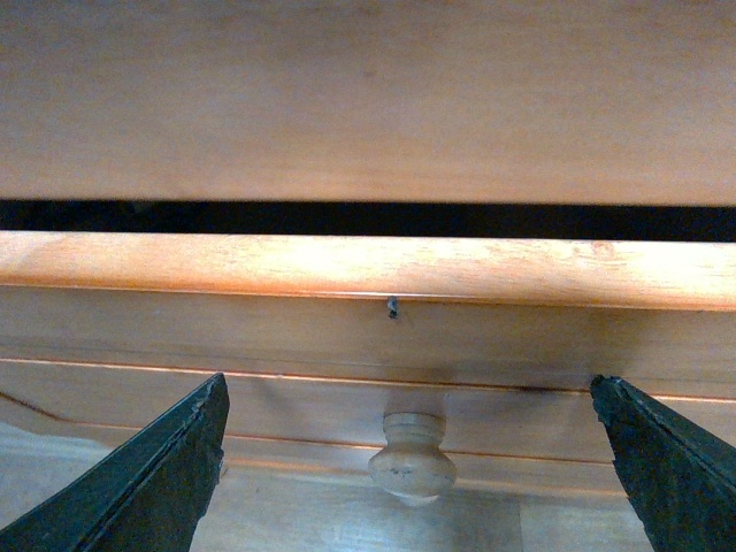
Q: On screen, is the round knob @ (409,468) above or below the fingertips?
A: below
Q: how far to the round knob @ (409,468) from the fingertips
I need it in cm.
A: 2.9
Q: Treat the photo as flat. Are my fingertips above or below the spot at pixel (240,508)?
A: above
